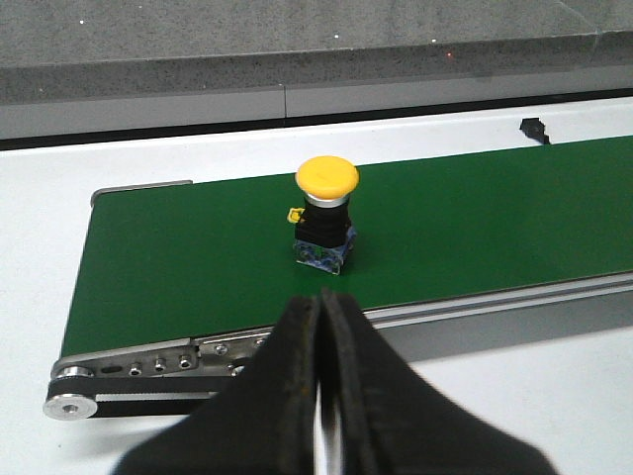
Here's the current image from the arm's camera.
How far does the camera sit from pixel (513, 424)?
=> Along the camera's viewing axis, pixel (513, 424) is 325 millimeters out.
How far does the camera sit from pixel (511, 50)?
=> Along the camera's viewing axis, pixel (511, 50) is 564 millimeters out.
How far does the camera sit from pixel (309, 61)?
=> Along the camera's viewing axis, pixel (309, 61) is 535 millimeters out.
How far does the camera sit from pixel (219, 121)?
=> Along the camera's viewing axis, pixel (219, 121) is 581 millimeters out.
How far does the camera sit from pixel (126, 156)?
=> Along the camera's viewing axis, pixel (126, 156) is 541 millimeters out.
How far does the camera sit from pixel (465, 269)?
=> Along the camera's viewing axis, pixel (465, 269) is 335 millimeters out.
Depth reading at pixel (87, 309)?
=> Along the camera's viewing axis, pixel (87, 309) is 309 millimeters out.
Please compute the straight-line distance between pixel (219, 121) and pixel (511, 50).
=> The actual distance between pixel (219, 121) and pixel (511, 50) is close to 351 millimeters.
